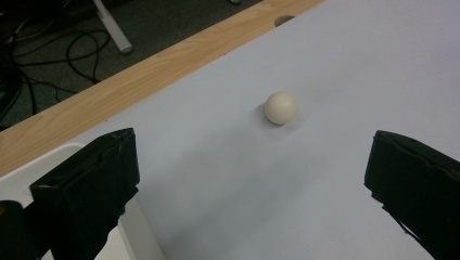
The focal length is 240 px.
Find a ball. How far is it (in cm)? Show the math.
Position in the image: (280, 106)
Edges: (266, 116), (295, 99)
Span in pixels = √((295 - 266)² + (116 - 99)²) = 34 px
Actual span ≈ 3.9 cm
Distance = focal length × actual span / span in pixels = 240 × 3.9 / 34 = 27.5 cm
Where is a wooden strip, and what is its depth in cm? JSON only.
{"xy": [53, 127], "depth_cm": 34.4}
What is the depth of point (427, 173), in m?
0.06
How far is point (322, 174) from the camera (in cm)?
26.7
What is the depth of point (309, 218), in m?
0.24
